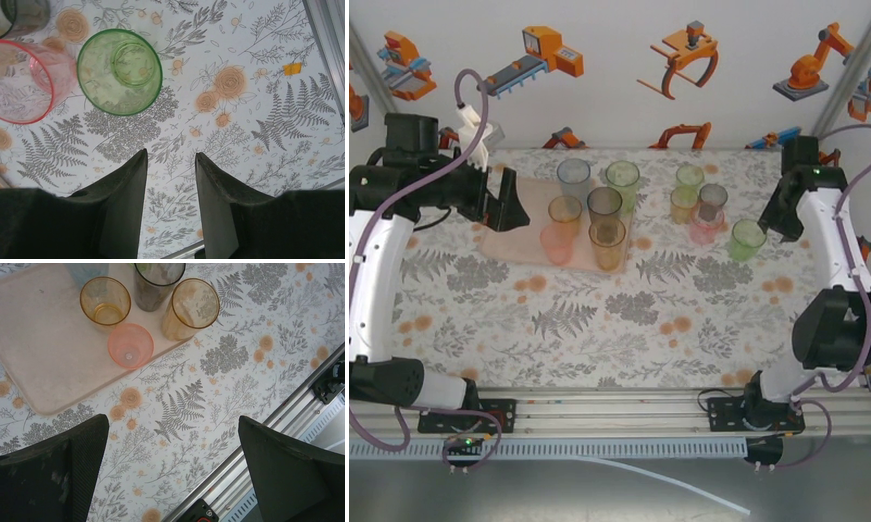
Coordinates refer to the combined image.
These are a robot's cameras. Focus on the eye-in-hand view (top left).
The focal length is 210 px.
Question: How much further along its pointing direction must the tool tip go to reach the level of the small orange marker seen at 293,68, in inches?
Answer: 6.7 inches

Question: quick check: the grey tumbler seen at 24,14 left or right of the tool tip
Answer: Left

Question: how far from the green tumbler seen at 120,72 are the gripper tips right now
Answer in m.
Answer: 0.185 meters

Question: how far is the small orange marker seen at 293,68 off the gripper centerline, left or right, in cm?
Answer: Right 16.7 centimeters

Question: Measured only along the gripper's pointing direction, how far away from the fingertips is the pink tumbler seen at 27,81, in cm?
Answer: 15.8 centimeters

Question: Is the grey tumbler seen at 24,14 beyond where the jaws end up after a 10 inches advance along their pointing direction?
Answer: No

